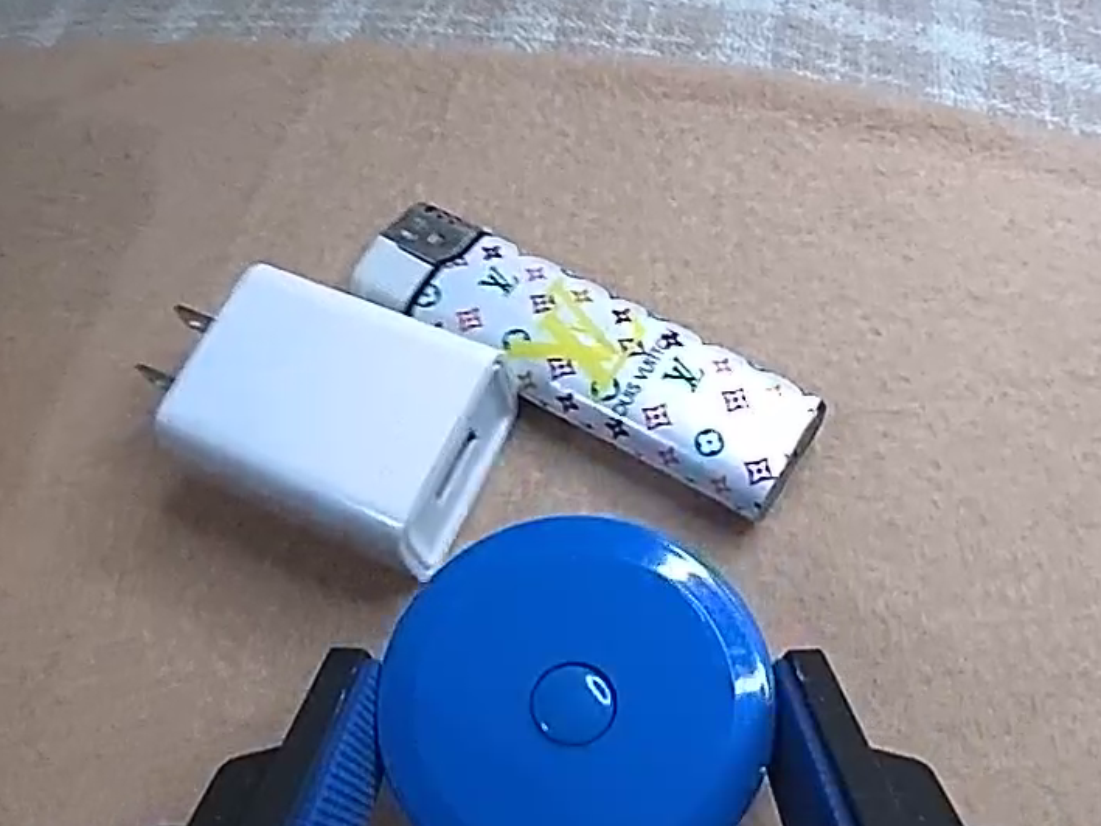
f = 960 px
Prompt: A hand reaching in from which edge of the photo is less likely to knock the white charger, right or left?
Response: right

Prompt: Held up as a printed transparency and seen from its printed side, which side of the white charger would the patterned lighter be on, left or right?
Response: right

